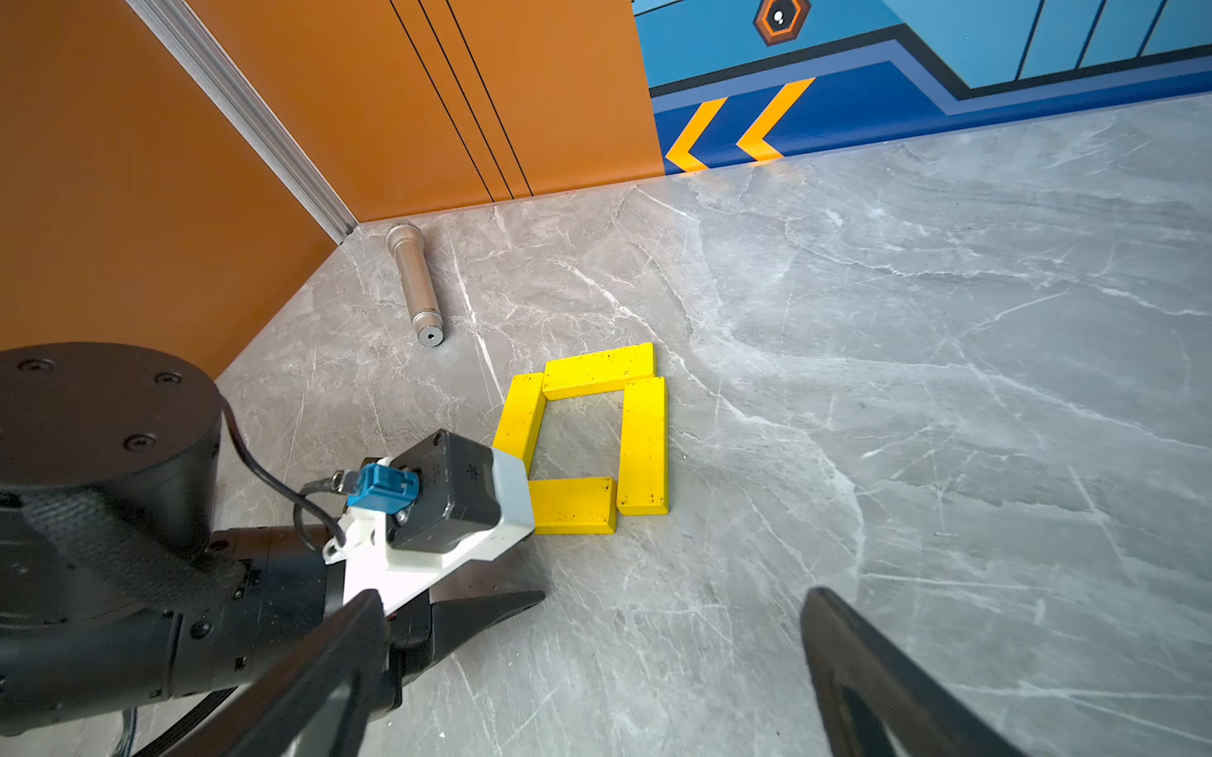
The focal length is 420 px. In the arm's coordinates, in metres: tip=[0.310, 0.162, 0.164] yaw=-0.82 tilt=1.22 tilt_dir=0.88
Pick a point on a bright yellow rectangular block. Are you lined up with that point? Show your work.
Bright yellow rectangular block: pixel (646, 403)
Spot straight below the gripper: (701, 702)
Offset right in the image ≈ -0.012 m
Offset up in the image ≈ 0.157 m
Image right, in the arm's axes = (cos(yaw), sin(yaw)) = (cos(-0.82), sin(-0.82)) = (0.682, -0.731)
Image up, in the arm's axes = (-sin(yaw), cos(yaw)) = (0.731, 0.682)
Move = offset right × image right + offset up × image up = -0.012 × (0.682, -0.731) + 0.157 × (0.731, 0.682) = (0.107, 0.116) m
Goal = tip + move = (0.310, 0.162) + (0.107, 0.116) = (0.417, 0.278) m
Distance to move = √(0.107² + 0.116²) = 0.158 m
Lined up (within 0.02 m)? 0.158 ≥ 0.02, so no
